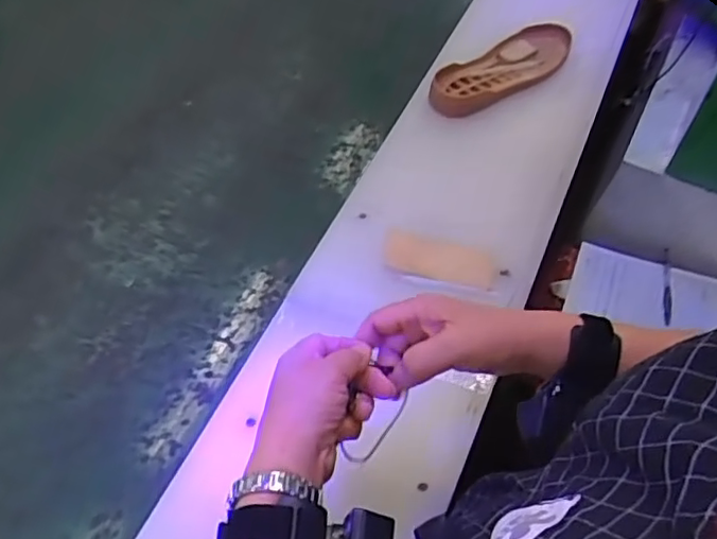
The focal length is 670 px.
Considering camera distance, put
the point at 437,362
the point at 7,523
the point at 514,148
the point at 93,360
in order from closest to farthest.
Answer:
the point at 437,362, the point at 7,523, the point at 93,360, the point at 514,148

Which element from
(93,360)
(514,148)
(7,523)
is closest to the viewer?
(7,523)

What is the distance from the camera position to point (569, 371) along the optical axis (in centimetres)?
46.9

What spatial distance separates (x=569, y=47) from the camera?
0.999 metres

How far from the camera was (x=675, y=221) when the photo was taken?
1043 mm

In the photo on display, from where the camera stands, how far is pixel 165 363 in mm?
745

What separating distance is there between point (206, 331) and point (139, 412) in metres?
0.114

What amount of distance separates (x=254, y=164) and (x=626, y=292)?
60.7 cm

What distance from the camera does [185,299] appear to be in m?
0.803

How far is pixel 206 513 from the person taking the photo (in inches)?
23.98

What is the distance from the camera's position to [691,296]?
1038mm

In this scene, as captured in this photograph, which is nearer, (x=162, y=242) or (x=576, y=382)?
(x=576, y=382)

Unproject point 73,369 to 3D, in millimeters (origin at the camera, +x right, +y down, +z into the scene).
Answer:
(-323, 114, 756)

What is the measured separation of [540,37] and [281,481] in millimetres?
832

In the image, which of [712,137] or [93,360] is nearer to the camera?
[93,360]

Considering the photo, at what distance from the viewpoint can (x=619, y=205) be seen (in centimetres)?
106.2

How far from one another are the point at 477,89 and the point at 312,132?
24.0 centimetres

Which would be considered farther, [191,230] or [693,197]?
[693,197]

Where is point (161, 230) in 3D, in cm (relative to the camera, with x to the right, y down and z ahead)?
(-25.8, -5.1, 87.4)

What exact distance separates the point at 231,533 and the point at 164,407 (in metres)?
0.377

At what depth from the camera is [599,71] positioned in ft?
3.239

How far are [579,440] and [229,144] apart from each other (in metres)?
0.727

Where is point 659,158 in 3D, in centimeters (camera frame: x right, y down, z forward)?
(45.6, -16.8, 101.0)
